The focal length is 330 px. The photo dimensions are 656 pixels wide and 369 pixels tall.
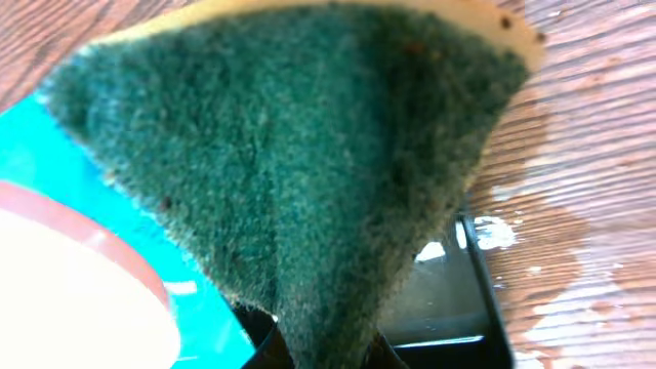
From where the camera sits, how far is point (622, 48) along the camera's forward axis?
0.537 ft

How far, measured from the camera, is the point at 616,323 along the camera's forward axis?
223mm

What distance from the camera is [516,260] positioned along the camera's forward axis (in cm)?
22.3

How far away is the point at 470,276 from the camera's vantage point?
231mm

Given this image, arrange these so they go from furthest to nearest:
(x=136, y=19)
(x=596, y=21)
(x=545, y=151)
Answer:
1. (x=136, y=19)
2. (x=545, y=151)
3. (x=596, y=21)

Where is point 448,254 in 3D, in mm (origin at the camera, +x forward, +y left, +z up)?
(229, -85, -49)

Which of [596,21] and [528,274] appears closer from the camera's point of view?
[596,21]

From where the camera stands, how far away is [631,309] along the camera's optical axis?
216mm

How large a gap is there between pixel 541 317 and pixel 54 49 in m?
0.41

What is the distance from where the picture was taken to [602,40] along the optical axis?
16.4cm

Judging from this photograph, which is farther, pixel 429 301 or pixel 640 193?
pixel 429 301

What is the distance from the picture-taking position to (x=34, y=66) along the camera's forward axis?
258 millimetres

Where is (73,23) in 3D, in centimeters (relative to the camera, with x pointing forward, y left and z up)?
(23.5, 17.9, 11.4)

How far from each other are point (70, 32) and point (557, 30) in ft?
1.02

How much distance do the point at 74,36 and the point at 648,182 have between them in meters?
0.38

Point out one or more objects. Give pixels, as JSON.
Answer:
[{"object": "green scouring sponge", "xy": [298, 174]}]

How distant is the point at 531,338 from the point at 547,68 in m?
0.19

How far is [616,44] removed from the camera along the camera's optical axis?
0.537 feet
